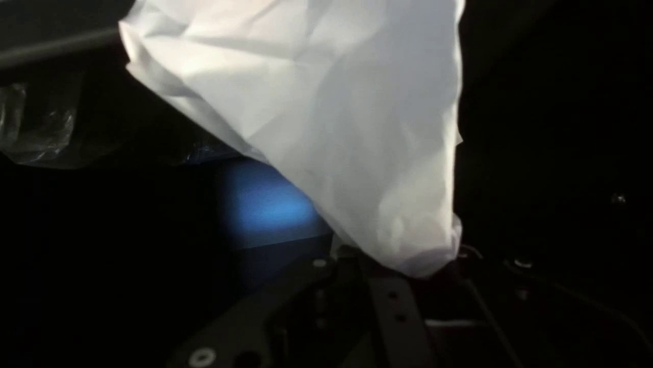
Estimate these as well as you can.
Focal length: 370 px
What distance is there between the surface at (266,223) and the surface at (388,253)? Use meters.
0.552
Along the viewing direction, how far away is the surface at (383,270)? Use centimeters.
11.8
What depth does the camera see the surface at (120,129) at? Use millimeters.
374
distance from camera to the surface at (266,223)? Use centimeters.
66.2
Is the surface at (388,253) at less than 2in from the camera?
no
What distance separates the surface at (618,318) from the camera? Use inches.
3.8
